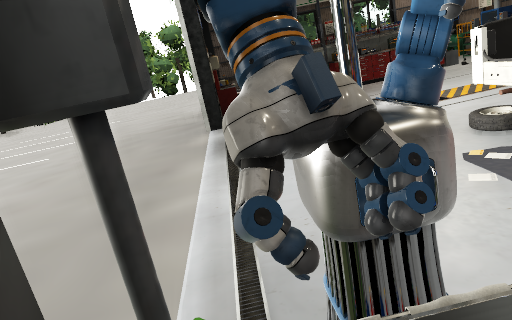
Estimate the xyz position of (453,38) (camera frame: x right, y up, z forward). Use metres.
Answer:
(7.374, 4.536, 13.125)

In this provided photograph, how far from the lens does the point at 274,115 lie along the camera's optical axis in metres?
0.220

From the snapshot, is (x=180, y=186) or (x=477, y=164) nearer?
(x=477, y=164)

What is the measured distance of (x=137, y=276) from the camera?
0.386 metres

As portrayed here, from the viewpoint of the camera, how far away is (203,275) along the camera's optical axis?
225.9 cm

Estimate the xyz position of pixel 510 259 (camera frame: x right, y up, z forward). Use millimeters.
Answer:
(1309, -512, 1809)

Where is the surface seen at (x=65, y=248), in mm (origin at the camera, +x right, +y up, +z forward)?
(-1709, -794, 3154)

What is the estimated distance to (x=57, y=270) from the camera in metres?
2.762

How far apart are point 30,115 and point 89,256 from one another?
116.43 inches

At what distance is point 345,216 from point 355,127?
60.0 centimetres

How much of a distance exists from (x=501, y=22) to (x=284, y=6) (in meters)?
4.202

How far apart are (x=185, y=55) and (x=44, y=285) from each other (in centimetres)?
3411.0

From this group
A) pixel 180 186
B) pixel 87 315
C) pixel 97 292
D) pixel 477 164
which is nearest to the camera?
pixel 87 315

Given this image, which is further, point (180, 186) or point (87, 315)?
point (180, 186)

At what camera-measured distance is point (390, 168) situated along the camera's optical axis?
0.781 feet

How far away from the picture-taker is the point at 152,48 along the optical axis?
37141 millimetres

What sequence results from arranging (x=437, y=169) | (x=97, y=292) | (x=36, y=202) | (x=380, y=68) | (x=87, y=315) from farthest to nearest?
1. (x=380, y=68)
2. (x=36, y=202)
3. (x=97, y=292)
4. (x=87, y=315)
5. (x=437, y=169)

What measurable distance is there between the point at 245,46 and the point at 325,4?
48.178ft

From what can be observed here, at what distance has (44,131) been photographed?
2102.7 centimetres

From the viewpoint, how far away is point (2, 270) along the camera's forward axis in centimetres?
29.1

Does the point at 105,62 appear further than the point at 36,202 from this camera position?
No

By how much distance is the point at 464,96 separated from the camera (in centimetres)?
591.1

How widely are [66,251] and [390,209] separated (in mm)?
3437
